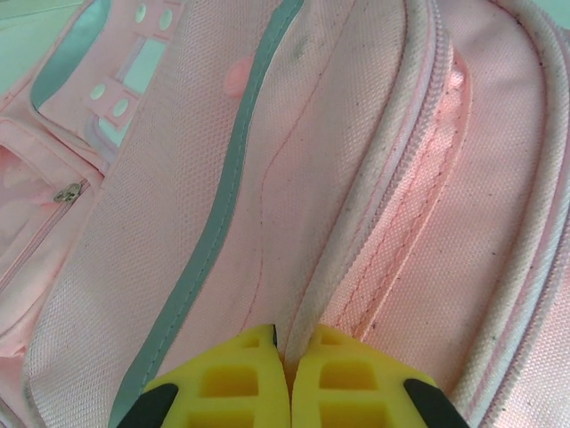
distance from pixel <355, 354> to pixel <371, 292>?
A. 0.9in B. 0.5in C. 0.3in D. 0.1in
A
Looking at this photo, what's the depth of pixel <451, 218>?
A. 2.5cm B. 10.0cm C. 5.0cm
B
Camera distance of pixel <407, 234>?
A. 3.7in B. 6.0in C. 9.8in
A
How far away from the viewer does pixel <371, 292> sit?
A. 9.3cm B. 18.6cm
A
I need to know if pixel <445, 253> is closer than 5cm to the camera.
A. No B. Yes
A
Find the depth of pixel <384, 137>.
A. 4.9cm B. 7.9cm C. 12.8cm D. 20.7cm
B
